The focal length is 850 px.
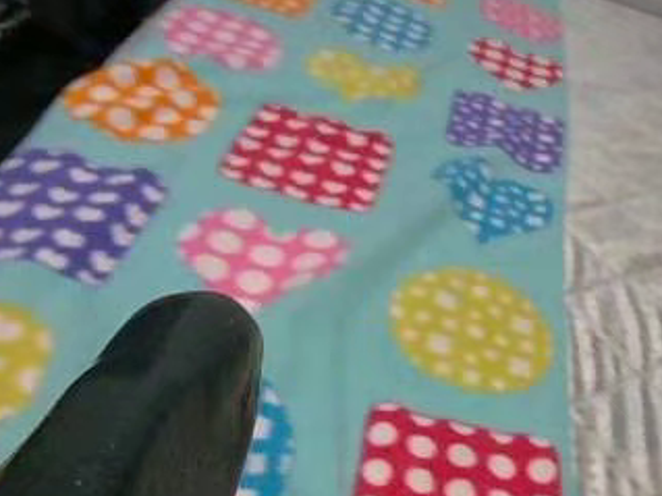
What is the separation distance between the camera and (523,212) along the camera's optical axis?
2.594 feet

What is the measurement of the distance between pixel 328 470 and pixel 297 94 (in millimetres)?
452

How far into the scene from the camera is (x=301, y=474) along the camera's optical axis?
19.87 inches

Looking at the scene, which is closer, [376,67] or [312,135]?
[312,135]

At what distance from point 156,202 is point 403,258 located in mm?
195

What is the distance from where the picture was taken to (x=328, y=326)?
0.608 meters

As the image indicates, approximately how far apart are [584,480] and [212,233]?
32.8cm

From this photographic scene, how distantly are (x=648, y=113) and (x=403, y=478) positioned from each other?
72.9 cm

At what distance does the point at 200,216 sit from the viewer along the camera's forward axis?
67.6 centimetres

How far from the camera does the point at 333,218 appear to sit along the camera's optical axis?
2.337 ft

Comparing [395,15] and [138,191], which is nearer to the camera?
[138,191]

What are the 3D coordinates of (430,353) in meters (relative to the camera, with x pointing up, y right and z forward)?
(-0.077, 0.073, 0.611)

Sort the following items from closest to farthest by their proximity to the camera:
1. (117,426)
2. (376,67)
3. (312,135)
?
(117,426), (312,135), (376,67)

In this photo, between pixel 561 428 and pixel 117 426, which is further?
pixel 561 428

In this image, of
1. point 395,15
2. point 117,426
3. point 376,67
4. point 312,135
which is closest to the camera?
point 117,426

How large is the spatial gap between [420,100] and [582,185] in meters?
0.196

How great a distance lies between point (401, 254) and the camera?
694 millimetres

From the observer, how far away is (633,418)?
61.2cm

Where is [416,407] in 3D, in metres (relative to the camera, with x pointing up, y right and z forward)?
(-0.108, 0.058, 0.566)

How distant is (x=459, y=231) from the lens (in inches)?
29.14

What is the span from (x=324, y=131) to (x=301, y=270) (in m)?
0.209

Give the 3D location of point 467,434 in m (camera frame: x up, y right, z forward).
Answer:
(-0.126, 0.092, 0.558)

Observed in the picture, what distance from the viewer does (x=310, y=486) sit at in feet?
1.633
